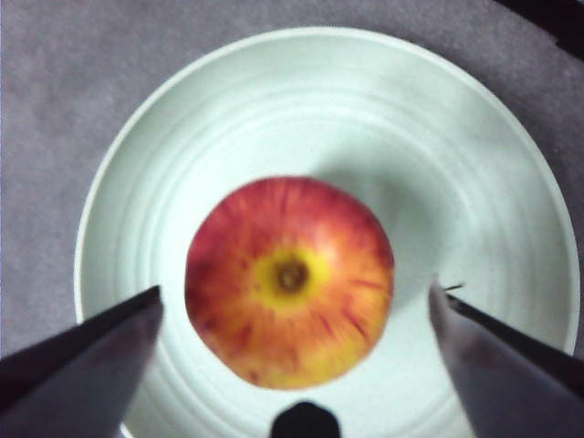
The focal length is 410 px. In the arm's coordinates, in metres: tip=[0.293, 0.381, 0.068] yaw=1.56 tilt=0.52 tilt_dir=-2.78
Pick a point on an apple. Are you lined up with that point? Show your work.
Apple: at (288, 285)
Going straight down, the gripper lands at: (298, 297)
Error right in the image ≈ 0.000 m
Error up in the image ≈ 0.004 m
Image right, in the arm's axes = (cos(yaw), sin(yaw)) = (cos(1.56), sin(1.56)) = (0.011, 1.000)
Image up, in the arm's axes = (-sin(yaw), cos(yaw)) = (-1.000, 0.011)
Move = error right × image right + error up × image up = 0.000 × (0.011, 1.000) + 0.004 × (-1.000, 0.011) = (-0.004, 0.000) m
Goal = tip + move = (0.293, 0.381) + (-0.004, 0.000) = (0.289, 0.381) m
Length of the move = √((-0.004)² + 0.000²) = 0.004 m
Lined up (within 0.02 m)? 0.004 < 0.02, so yes
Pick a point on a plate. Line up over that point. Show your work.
Plate: at (359, 109)
Going straight down, the gripper lands at: (298, 297)
Error right in the image ≈ 0.018 m
Error up in the image ≈ 0.076 m
Image right, in the arm's axes = (cos(yaw), sin(yaw)) = (cos(1.56), sin(1.56)) = (0.011, 1.000)
Image up, in the arm's axes = (-sin(yaw), cos(yaw)) = (-1.000, 0.011)
Move = error right × image right + error up × image up = 0.018 × (0.011, 1.000) + 0.076 × (-1.000, 0.011) = (-0.076, 0.019) m
Goal = tip + move = (0.293, 0.381) + (-0.076, 0.019) = (0.217, 0.400) m
Length of the move = √((-0.076)² + 0.019²) = 0.078 m
Already lined up (within 0.02 m)? 0.078 ≥ 0.02, so no
